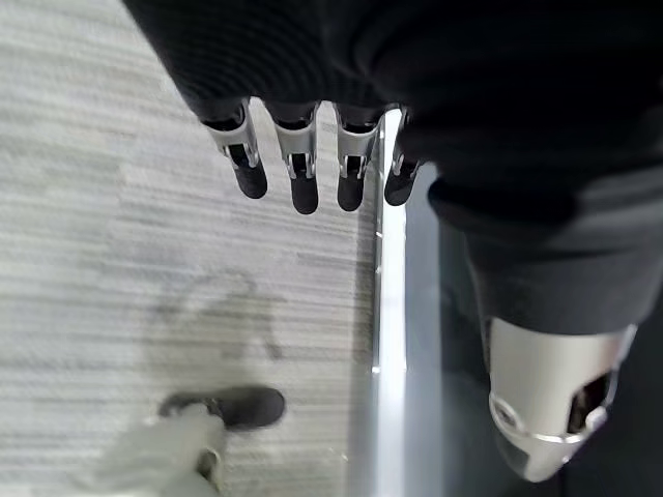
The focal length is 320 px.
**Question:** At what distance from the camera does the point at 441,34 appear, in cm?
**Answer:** 4.8cm

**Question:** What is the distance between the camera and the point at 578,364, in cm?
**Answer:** 6.4cm

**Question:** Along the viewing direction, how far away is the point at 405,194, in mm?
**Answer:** 187mm

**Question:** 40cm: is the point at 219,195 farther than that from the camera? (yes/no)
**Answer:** Yes

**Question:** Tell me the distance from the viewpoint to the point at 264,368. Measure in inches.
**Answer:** 20.1in

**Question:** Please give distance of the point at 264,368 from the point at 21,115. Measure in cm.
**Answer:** 53.8cm

